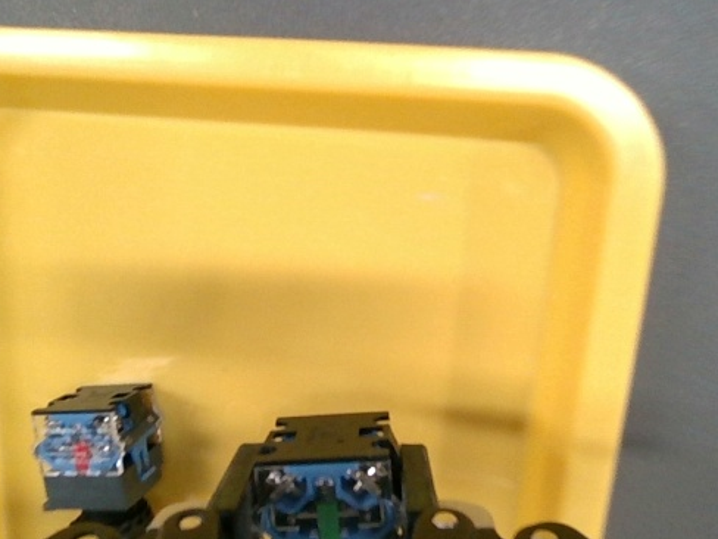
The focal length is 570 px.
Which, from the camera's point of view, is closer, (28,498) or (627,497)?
(627,497)

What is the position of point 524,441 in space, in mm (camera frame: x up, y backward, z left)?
(-64, -210, -61)

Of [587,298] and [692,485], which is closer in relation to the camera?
[587,298]

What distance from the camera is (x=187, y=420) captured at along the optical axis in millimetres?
227

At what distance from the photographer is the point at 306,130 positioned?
7.98 inches

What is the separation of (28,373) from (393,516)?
0.177 metres

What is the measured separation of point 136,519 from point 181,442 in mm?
32

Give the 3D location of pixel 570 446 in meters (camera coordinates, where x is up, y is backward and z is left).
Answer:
(-0.059, -0.189, -0.071)

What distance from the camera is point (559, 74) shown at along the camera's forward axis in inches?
6.58

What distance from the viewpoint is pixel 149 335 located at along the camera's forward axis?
0.732 feet

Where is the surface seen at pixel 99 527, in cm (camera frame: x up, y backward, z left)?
(-5.2, -11.3, 5.3)

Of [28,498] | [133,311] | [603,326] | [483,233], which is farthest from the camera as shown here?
[28,498]

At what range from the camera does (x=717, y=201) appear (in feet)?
0.626

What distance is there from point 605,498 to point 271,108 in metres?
0.170

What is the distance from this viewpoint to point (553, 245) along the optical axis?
19.6 cm

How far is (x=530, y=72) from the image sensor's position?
0.168 m

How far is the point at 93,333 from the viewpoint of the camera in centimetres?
22.6

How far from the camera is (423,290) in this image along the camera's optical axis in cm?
20.6

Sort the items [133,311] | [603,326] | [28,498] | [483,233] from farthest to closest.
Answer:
1. [28,498]
2. [133,311]
3. [483,233]
4. [603,326]

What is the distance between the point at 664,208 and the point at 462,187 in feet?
0.225

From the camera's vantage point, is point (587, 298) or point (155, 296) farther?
point (155, 296)

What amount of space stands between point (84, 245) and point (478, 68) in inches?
6.24

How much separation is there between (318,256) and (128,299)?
7.8cm
